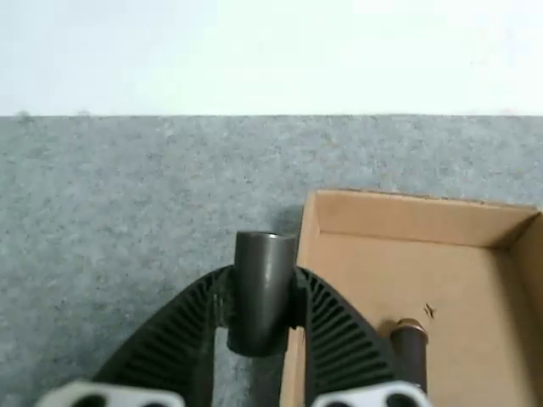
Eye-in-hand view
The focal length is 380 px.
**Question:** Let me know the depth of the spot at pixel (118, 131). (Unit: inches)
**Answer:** 14.9 in

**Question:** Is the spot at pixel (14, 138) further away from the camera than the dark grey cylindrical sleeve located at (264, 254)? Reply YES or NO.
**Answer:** YES

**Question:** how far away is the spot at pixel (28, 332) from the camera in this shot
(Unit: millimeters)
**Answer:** 228 mm

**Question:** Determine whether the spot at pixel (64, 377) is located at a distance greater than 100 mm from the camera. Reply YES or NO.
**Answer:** YES

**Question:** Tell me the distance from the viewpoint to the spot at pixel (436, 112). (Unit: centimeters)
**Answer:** 40.8 cm

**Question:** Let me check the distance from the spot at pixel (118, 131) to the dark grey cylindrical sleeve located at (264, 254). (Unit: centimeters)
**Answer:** 32.2 cm

